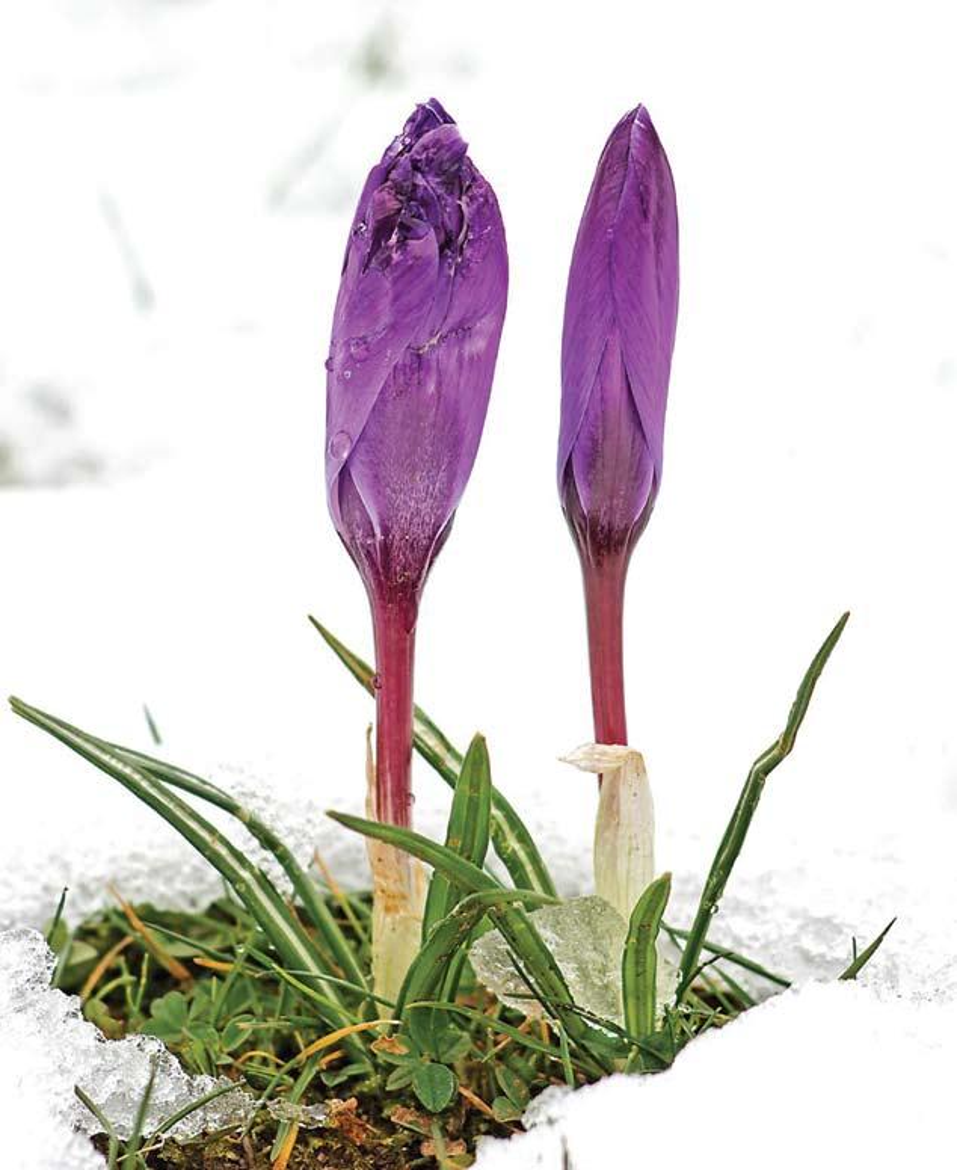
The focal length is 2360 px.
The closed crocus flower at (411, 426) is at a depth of 25 cm.
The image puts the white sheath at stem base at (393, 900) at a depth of 27 cm.
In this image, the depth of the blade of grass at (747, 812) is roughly 26 cm.
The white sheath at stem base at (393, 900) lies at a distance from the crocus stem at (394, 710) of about 2 cm.
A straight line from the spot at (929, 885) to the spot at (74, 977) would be 11 cm long.
